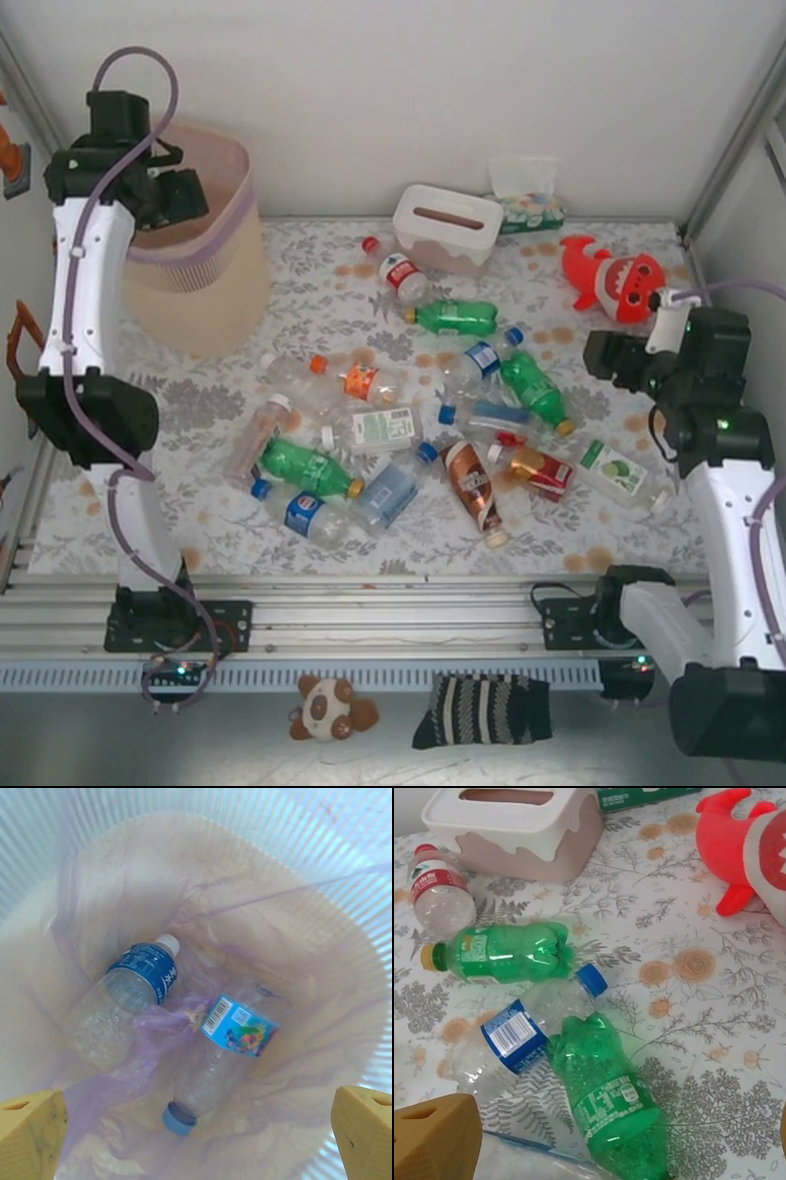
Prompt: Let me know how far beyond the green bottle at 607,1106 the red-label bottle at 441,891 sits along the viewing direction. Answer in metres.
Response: 0.153

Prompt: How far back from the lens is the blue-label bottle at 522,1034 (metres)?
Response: 0.345

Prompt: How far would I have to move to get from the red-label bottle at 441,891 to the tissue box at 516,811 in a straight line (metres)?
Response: 0.121

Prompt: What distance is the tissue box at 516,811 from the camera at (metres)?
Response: 0.444

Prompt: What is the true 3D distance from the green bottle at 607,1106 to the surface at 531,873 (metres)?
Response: 0.308

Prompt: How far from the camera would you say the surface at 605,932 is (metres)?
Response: 0.435

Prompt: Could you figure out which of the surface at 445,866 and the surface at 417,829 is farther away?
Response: surface at 417,829

